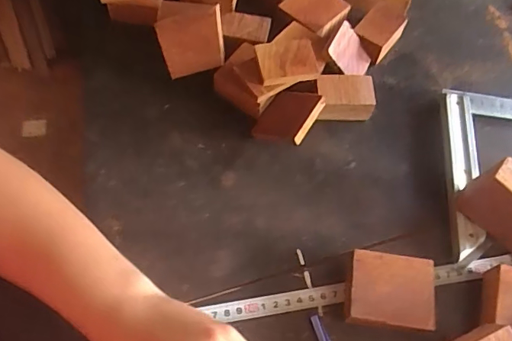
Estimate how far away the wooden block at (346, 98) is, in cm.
46.1
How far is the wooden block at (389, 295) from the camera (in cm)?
37.2
